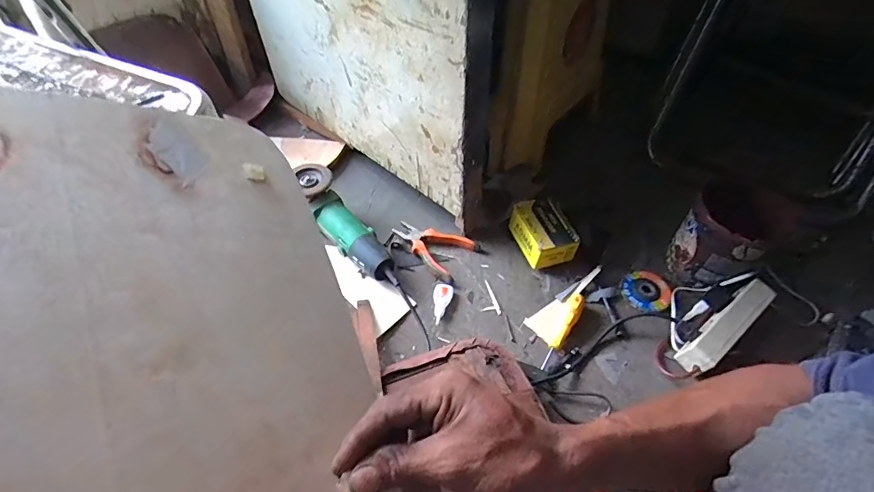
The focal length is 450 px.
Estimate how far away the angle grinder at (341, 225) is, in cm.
81.2
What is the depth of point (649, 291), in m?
0.789
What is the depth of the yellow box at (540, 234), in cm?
83.6
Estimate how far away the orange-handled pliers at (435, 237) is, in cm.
84.5
